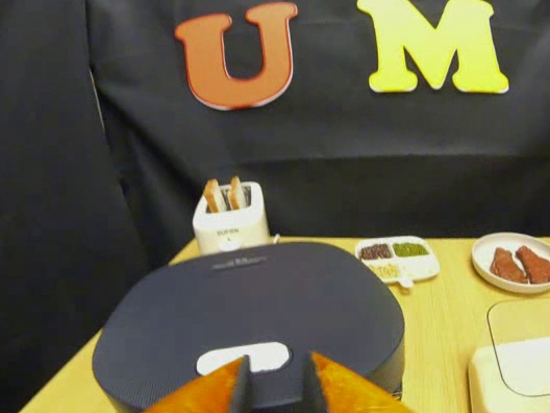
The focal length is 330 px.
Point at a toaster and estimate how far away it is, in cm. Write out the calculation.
Location: (230, 221)
Edge pixels: (193, 226), (265, 210)
Size in pixels = sqrt((265 - 193)^2 + (226 - 210)^2) = 74 px
Physical size ≈ 12.8 cm
Distance = focal length * physical size / size in pixels = 330 * 12.8 / 74 = 57.1 cm
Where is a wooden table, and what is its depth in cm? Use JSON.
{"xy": [439, 346], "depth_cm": 42.9}
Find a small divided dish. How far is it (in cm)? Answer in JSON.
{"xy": [397, 257], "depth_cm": 66.0}
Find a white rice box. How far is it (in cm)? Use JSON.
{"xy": [536, 375], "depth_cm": 31.1}
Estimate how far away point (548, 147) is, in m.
0.675
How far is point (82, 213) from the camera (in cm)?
81.7
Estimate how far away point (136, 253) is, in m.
0.980
